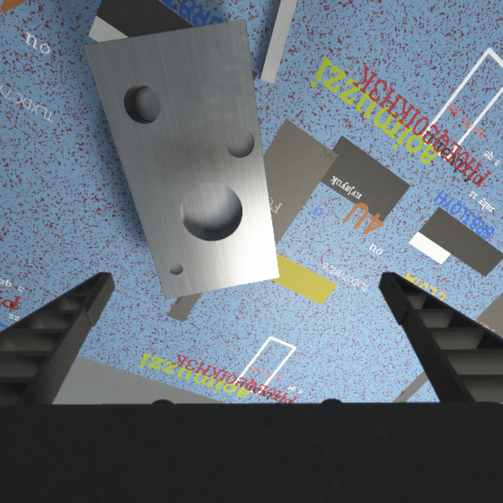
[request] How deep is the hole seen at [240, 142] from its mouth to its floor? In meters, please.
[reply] 0.005
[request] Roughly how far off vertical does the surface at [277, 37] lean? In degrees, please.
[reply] 89
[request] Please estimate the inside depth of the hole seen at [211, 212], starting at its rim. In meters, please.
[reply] 0.020
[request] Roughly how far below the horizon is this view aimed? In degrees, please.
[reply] 64
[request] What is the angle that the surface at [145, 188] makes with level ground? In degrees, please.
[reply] 0
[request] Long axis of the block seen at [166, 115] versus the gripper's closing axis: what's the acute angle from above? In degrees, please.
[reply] 81
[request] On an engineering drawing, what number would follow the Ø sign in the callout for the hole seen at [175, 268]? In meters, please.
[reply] 0.012
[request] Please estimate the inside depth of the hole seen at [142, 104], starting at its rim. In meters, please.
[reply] 0.038
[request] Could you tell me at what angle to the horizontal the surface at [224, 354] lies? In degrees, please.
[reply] 0
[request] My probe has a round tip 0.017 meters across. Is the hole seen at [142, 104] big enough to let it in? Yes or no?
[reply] Yes.
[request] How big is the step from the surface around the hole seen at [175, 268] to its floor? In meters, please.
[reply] 0.005
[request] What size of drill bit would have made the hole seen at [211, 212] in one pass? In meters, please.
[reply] 0.051
